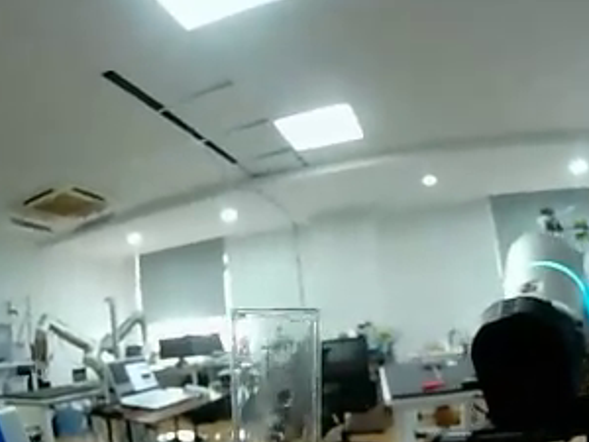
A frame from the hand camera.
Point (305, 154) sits 382 cm from the camera.
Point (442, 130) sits 349 cm from the camera.
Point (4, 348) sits 378 cm from the camera.
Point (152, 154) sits 335 cm from the camera.
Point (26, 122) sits 243 cm from the camera.
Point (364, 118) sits 324 cm from the camera.
